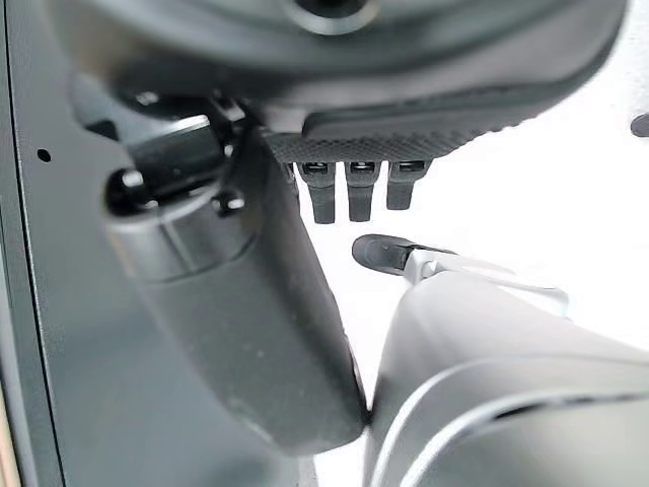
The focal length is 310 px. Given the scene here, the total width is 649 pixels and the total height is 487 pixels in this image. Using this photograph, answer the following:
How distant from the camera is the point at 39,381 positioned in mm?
235

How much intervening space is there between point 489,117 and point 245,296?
2.49 inches

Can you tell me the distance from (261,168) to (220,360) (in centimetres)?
4.5

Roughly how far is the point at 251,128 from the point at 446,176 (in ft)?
1.81

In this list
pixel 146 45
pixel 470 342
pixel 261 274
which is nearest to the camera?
pixel 146 45

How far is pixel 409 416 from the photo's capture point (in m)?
0.08

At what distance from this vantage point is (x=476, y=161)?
0.54m

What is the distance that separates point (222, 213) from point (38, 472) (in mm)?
305

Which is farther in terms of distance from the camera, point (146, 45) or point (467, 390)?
point (467, 390)

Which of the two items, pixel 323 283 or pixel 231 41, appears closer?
pixel 231 41

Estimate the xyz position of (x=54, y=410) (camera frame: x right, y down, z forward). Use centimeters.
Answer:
(-21.3, 12.6, 24.0)

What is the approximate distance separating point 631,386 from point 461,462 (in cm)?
3.8

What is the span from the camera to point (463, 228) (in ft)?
1.76

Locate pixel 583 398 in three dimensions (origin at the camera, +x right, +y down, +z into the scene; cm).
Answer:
(5.4, 3.0, 6.2)

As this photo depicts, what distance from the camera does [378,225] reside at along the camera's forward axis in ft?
1.86

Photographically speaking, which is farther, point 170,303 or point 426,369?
point 426,369

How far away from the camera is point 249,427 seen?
0.279 ft

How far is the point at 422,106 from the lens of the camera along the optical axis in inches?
2.31

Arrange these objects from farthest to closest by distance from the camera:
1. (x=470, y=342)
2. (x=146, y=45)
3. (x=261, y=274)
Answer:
(x=470, y=342) > (x=261, y=274) > (x=146, y=45)

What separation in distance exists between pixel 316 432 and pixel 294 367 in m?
0.03

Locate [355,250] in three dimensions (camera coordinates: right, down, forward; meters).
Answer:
(0.064, -0.004, 0.577)

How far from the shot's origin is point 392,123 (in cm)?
6.3

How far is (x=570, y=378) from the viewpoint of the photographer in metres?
0.07
